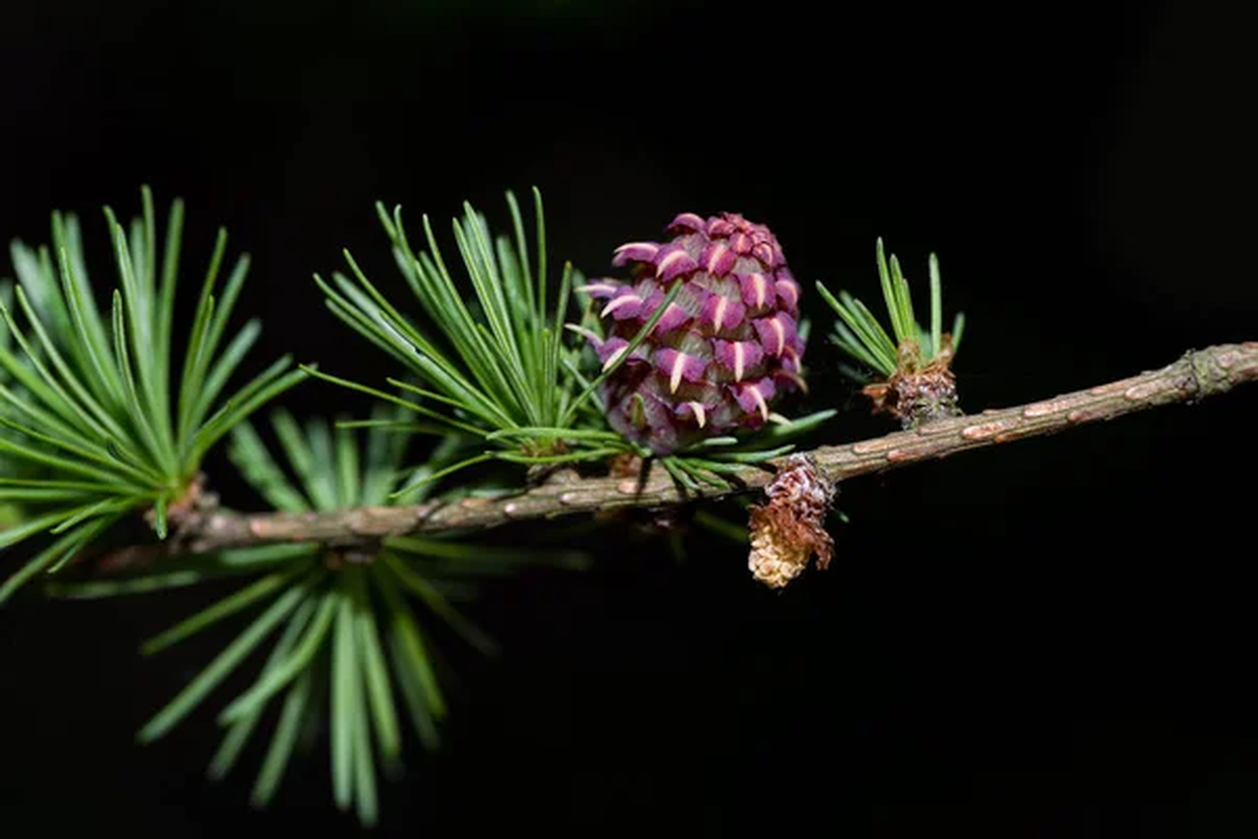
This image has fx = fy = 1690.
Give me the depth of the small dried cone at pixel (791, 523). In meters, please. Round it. About 0.14 m.
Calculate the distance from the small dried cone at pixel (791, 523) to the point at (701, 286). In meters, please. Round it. Estimated: 0.02 m.
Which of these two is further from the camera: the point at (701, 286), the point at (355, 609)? The point at (355, 609), I'd say.
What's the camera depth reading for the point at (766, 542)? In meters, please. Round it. It's 0.14 m away.
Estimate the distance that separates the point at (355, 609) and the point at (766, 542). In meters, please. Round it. Roughly 0.07 m in a straight line.
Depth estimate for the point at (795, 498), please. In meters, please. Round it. 0.14 m, roughly.
